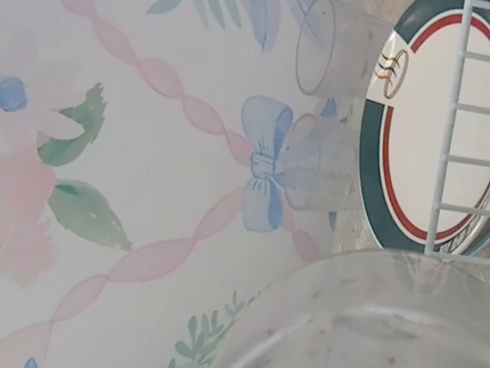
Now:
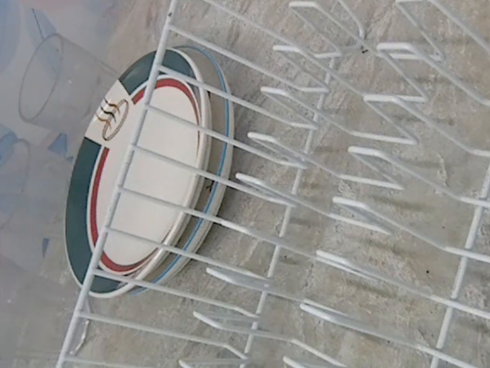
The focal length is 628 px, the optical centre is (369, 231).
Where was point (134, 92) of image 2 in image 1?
[412, 39]
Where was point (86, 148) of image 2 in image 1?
[370, 111]
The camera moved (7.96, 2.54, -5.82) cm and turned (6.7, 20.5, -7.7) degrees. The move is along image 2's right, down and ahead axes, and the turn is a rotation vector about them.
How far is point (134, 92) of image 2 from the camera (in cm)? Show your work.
Match in image 1: (412, 39)
Lens distortion: small, but non-square pixels can throw off triangulation
Estimated depth ≈ 56.5 cm
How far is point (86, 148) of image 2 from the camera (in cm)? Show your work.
Match in image 1: (370, 111)
Lens distortion: small, but non-square pixels can throw off triangulation
Estimated depth ≈ 58.4 cm
